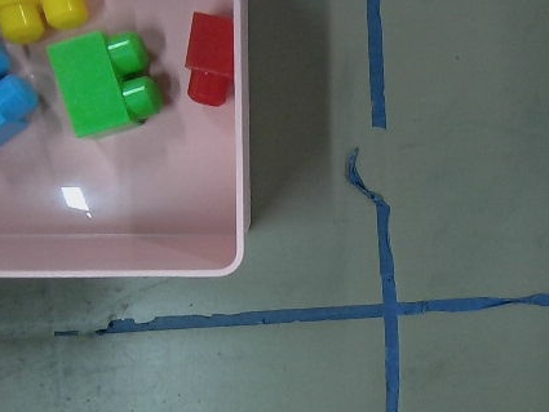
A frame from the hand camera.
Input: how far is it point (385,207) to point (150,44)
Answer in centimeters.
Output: 20.3 cm.
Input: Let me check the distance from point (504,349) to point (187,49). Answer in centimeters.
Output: 31.0 cm.
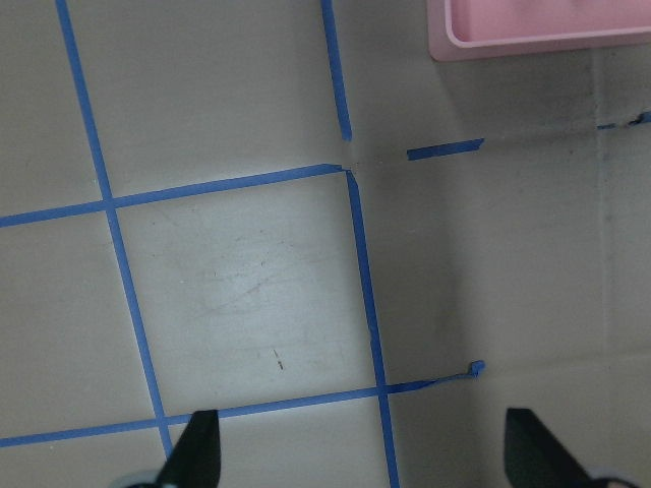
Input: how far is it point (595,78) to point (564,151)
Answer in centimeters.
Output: 7.2 cm.
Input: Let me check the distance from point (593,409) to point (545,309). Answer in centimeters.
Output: 12.8 cm.
